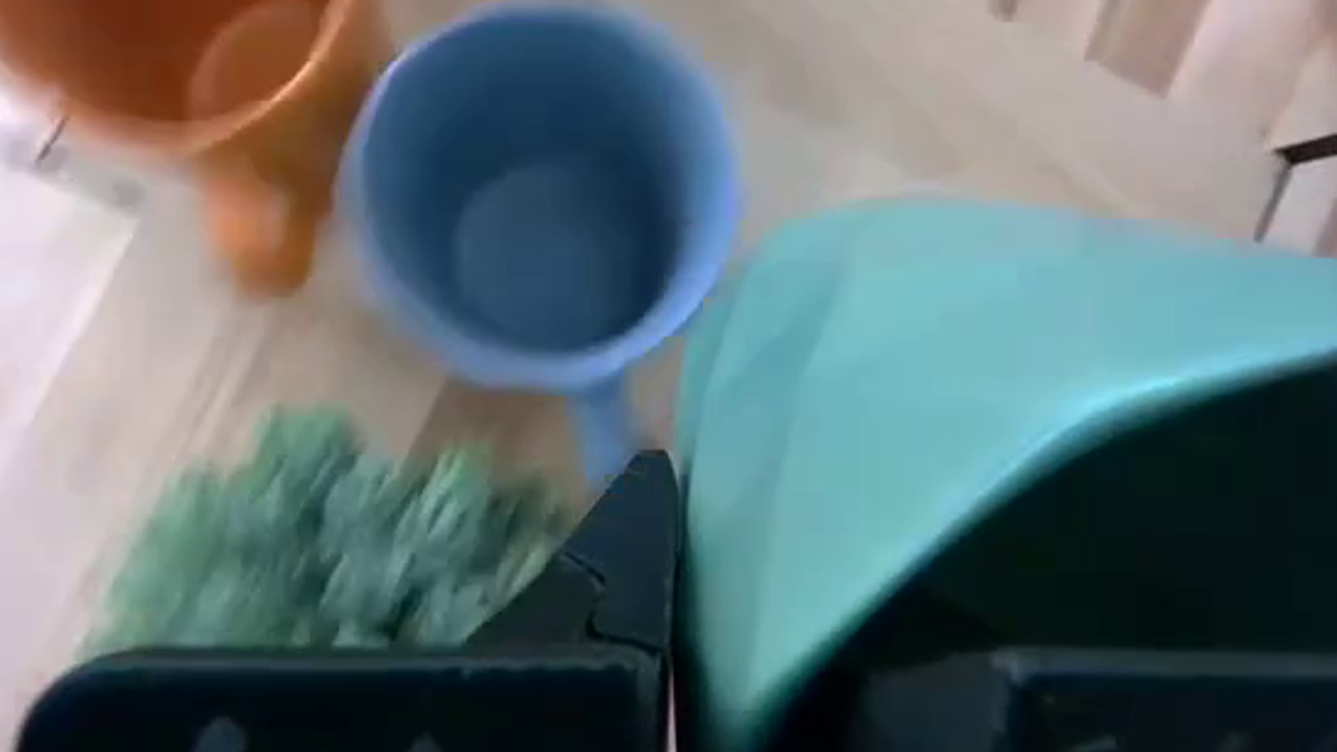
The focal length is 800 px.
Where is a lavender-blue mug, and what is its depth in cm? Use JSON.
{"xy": [539, 185], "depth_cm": 26.8}
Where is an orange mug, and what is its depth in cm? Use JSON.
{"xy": [178, 13], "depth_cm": 22.9}
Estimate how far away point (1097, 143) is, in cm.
29.2
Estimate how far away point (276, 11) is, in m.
0.255
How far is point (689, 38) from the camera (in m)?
0.282
